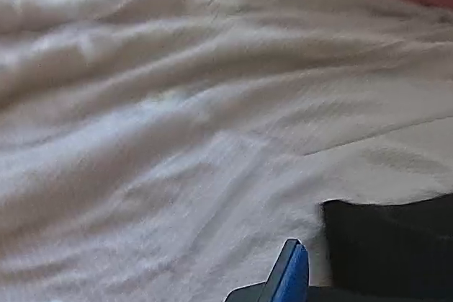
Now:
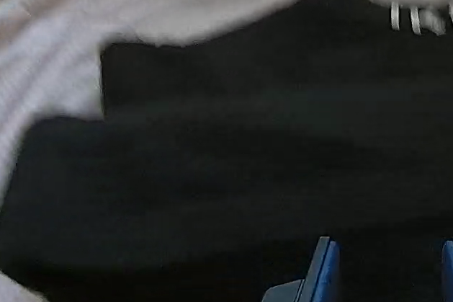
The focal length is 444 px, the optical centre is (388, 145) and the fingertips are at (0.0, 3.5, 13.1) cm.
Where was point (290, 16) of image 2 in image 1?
out of view
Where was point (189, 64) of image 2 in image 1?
[412, 241]
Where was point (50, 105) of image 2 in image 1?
[257, 241]
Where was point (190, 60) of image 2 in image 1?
[408, 237]
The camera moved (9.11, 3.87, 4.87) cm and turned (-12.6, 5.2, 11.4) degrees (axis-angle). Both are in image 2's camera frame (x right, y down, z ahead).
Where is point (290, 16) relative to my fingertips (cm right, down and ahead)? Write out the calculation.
Match in image 1: out of view, so can't triangulate
Depth by eye ≈ 24.6 cm
Right of the camera ≈ -5.7 cm
Down from the camera ≈ -7.5 cm
Offset = (right, down, depth) - fingertips = (-5.7, -7.5, 24.6) - (0.0, 3.5, 13.1) = (-5.7, -11.0, 11.5) cm
Would the fingertips close on that exact spot? no
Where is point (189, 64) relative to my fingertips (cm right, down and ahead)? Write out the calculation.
Match in image 1: (412, 241)
Lens distortion: too large to triangulate
Depth by eye ≈ 19.6 cm
Right of the camera ≈ -9.5 cm
Down from the camera ≈ -3.9 cm
Offset = (right, down, depth) - fingertips = (-9.5, -3.9, 19.6) - (0.0, 3.5, 13.1) = (-9.5, -7.4, 6.5) cm
Would the fingertips close on that exact spot? no
